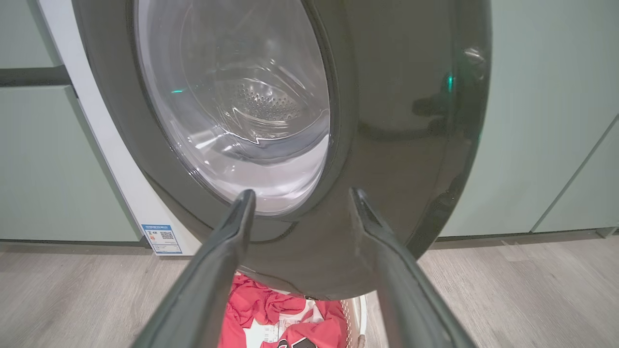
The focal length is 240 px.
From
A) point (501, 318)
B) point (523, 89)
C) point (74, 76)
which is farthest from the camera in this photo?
point (501, 318)

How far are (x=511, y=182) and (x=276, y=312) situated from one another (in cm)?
62.2

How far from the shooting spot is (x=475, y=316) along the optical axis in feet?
1.81

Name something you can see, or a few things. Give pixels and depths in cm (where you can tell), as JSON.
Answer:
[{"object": "blue sticker", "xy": [164, 238], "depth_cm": 57.8}, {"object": "clear glass bowl", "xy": [241, 96]}, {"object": "basket", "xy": [355, 314], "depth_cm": 40.6}, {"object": "white washing machine", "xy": [111, 145], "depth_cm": 42.2}, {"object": "washing machine door", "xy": [401, 145]}]

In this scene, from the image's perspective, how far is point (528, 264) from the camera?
685 mm

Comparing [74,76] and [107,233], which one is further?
[107,233]

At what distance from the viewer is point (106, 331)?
493 mm

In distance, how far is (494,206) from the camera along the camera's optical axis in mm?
598

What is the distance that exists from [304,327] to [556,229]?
32.32 inches

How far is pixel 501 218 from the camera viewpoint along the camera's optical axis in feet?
2.06

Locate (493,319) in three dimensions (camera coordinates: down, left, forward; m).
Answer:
(0.367, -0.446, 0.543)

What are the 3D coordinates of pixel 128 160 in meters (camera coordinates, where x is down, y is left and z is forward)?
(-0.013, 0.341, 0.444)

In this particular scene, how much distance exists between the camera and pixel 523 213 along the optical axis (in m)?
0.63

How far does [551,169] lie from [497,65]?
0.35 m

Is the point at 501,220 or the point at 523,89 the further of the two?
the point at 501,220

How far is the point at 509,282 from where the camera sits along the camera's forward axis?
629 mm

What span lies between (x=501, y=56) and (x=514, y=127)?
0.16 meters

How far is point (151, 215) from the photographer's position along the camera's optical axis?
20.85 inches
